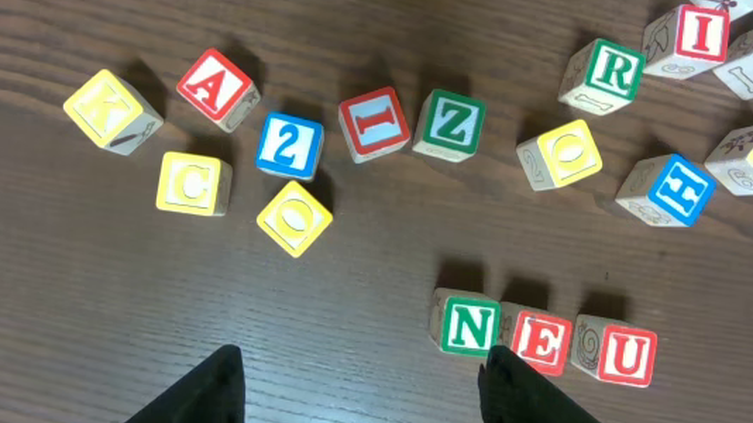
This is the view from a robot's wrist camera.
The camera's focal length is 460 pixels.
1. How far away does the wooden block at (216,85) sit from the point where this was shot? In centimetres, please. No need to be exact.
The depth is 24 centimetres.
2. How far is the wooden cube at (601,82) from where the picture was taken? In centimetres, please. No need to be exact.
Estimated at 25 centimetres.
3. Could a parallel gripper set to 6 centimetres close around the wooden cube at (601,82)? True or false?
true
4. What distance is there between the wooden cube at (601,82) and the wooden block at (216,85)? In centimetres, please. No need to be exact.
Roughly 21 centimetres.
